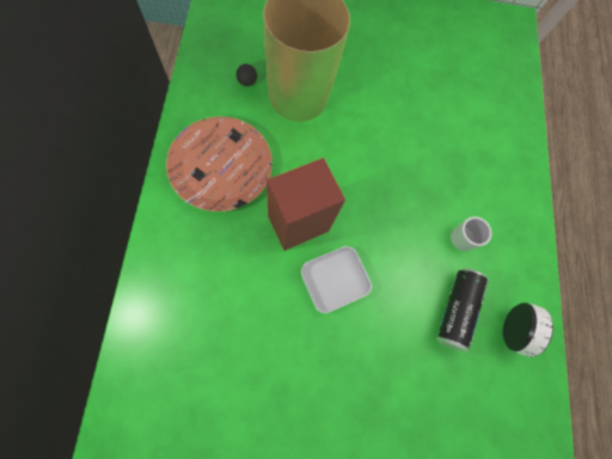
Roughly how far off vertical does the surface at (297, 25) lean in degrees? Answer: 2
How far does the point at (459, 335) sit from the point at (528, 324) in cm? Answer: 11.1
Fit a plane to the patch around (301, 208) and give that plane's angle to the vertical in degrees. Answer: 90
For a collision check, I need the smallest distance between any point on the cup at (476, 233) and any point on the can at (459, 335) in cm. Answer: 4.2
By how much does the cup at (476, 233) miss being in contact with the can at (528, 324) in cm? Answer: 11.5
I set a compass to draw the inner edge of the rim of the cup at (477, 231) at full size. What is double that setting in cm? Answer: 4.6
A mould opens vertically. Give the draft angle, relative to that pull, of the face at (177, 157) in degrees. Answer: 57
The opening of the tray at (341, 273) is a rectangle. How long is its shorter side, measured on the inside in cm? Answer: 9.0
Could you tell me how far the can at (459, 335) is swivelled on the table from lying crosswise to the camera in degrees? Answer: 67
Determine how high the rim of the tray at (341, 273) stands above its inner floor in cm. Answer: 1.5
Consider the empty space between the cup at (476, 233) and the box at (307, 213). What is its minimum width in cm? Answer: 23.1
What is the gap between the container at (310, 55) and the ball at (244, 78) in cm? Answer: 2.6
